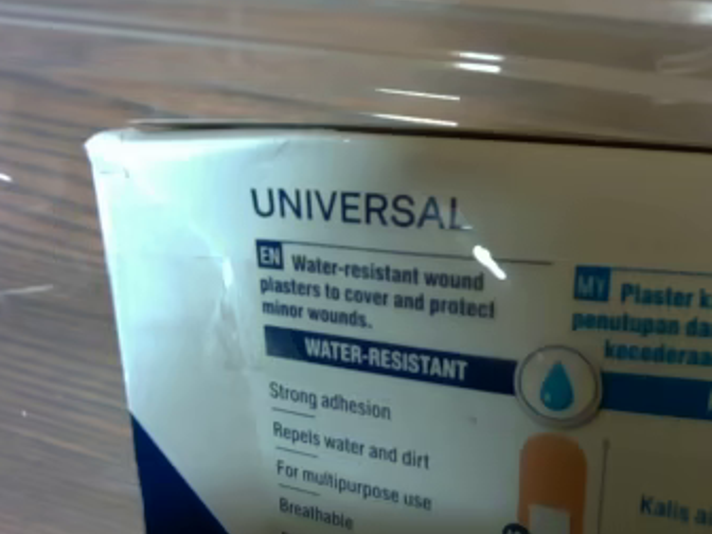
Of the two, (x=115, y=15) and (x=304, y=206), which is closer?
(x=304, y=206)

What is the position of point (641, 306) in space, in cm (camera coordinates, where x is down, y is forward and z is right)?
(0.4, 6.0, 2.6)

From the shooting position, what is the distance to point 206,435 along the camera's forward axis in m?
0.080

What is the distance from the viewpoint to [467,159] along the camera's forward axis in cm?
6.3

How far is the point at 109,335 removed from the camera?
0.201 meters

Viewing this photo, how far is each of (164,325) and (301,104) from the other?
10.8cm

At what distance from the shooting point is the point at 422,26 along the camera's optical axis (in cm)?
16.4

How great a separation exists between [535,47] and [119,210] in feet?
0.370

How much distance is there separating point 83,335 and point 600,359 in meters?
0.173

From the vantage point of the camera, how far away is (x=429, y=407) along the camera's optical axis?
0.069 m

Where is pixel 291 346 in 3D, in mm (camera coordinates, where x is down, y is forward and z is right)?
(8, 73, -6)

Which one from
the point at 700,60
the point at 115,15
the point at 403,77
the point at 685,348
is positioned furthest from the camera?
the point at 115,15

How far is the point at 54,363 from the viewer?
0.684 ft

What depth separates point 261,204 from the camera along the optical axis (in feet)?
0.231

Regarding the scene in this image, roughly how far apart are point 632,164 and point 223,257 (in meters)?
0.041

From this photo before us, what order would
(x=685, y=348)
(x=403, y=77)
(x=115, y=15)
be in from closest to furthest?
(x=685, y=348) → (x=403, y=77) → (x=115, y=15)

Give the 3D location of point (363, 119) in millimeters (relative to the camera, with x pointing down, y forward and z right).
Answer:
(-36, 170, 2)

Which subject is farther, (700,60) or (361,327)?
(700,60)

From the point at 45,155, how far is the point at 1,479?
99 millimetres

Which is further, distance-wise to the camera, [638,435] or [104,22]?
[104,22]

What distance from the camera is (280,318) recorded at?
7.3cm

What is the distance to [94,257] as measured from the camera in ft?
0.654

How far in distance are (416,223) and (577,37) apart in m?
0.110
